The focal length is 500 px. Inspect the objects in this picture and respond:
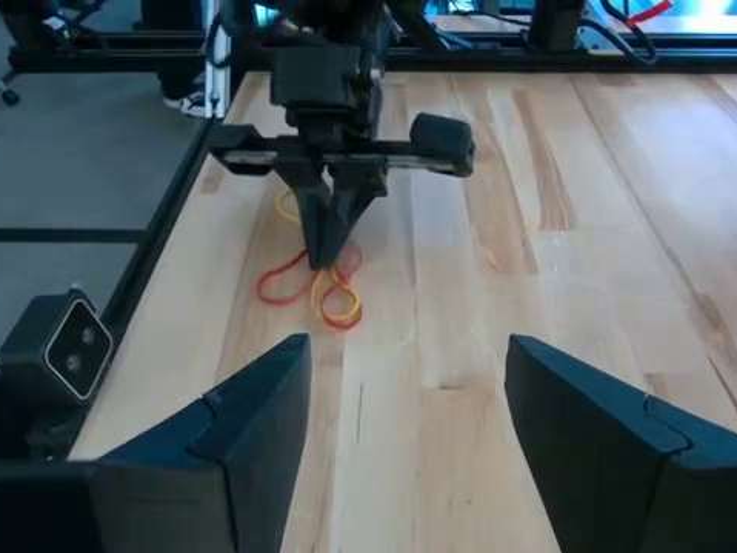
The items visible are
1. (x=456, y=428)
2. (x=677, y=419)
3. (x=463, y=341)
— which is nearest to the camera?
(x=677, y=419)

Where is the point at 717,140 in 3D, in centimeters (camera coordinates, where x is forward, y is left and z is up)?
(46.9, -33.1, 12.8)

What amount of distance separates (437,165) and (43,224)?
167.1 cm

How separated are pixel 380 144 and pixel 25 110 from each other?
7.913ft

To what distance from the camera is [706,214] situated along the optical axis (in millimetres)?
393

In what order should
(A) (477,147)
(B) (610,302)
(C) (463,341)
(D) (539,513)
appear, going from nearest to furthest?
(D) (539,513) → (C) (463,341) → (B) (610,302) → (A) (477,147)

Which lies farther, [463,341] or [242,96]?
[242,96]

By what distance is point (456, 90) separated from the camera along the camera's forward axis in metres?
0.547

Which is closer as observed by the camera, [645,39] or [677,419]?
[677,419]

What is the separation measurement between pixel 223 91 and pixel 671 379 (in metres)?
0.466

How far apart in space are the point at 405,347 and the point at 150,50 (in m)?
0.494

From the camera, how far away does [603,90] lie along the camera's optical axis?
1.785 ft

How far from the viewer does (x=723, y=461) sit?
0.059m

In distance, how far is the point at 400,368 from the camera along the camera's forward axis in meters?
0.296

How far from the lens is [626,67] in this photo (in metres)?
0.569

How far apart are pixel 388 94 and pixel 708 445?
20.60 inches

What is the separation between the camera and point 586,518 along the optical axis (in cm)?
7.6

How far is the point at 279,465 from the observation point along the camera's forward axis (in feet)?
0.267

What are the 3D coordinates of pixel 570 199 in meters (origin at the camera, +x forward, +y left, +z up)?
(0.409, -0.165, 0.063)

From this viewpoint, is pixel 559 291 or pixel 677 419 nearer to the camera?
pixel 677 419

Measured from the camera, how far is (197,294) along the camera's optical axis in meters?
0.338

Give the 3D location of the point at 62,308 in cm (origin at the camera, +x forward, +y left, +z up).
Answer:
(25.9, 15.9, -1.7)

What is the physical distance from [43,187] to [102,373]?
5.905 feet
